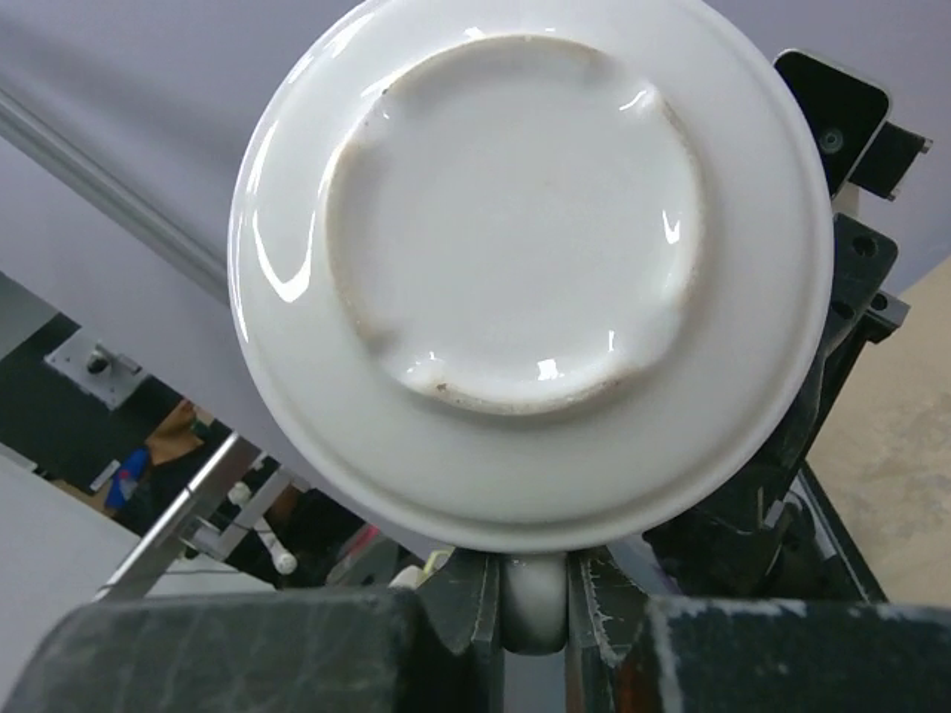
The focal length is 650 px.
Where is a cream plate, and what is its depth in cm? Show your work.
Location: (532, 226)
Endpoints: (231, 276), (829, 276)
Size in pixels = 829 − 231 = 598 px
True size ≈ 10.2 cm
Depth = focal length × true size / size in pixels = 650 × 10.2 / 598 = 11.1 cm
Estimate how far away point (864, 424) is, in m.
0.567
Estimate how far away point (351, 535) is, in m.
1.616
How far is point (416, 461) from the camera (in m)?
0.107
